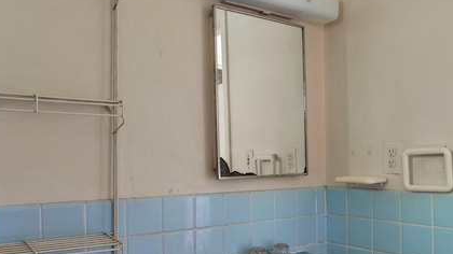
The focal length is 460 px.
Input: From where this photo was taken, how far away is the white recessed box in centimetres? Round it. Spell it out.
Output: one hundred thirty-four centimetres
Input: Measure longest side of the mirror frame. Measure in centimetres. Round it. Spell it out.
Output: forty-nine centimetres
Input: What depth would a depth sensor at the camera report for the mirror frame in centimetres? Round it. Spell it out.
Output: one hundred thirty-seven centimetres
